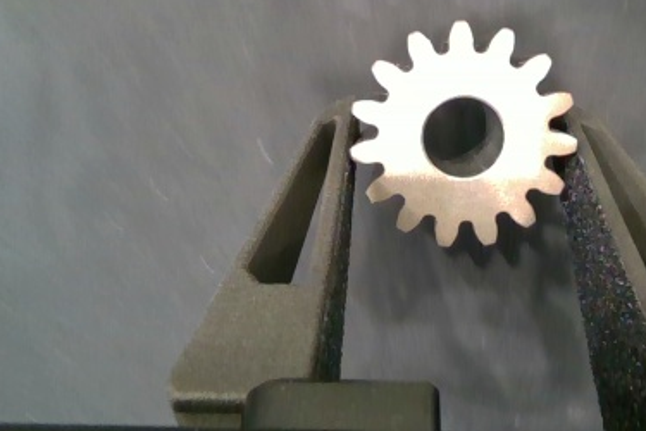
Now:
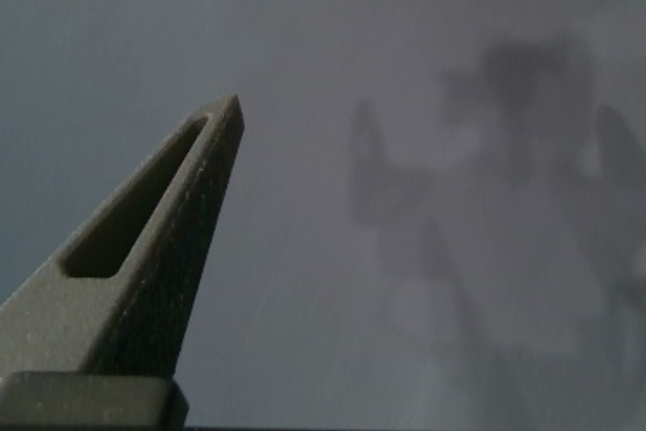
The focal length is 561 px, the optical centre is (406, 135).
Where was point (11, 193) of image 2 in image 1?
out of view
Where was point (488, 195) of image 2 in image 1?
out of view
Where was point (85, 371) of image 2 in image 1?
on the gripper
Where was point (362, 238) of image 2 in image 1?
out of view
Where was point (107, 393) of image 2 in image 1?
on the gripper
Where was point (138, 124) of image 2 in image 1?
out of view
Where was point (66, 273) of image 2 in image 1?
on the gripper
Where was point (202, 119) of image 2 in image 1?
on the gripper
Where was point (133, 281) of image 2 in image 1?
on the gripper
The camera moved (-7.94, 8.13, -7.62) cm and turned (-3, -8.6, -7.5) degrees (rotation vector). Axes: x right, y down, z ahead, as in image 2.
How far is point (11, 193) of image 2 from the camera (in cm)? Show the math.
Same point in image 1: out of view, so can't triangulate
Depth by eye ≈ 28.0 cm
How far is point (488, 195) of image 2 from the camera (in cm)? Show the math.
Same point in image 1: out of view, so can't triangulate
Depth by eye ≈ 24.3 cm
